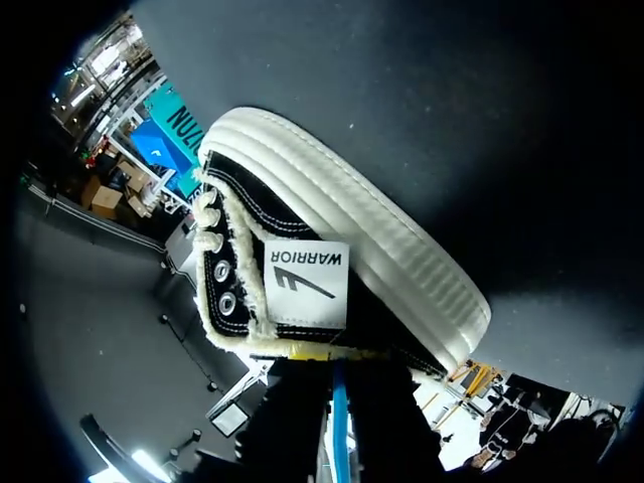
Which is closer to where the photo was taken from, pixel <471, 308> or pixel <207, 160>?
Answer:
pixel <471, 308>
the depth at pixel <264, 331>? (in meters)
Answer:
0.085m
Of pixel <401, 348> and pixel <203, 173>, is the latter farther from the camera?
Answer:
yes
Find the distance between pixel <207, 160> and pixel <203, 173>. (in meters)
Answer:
0.010m
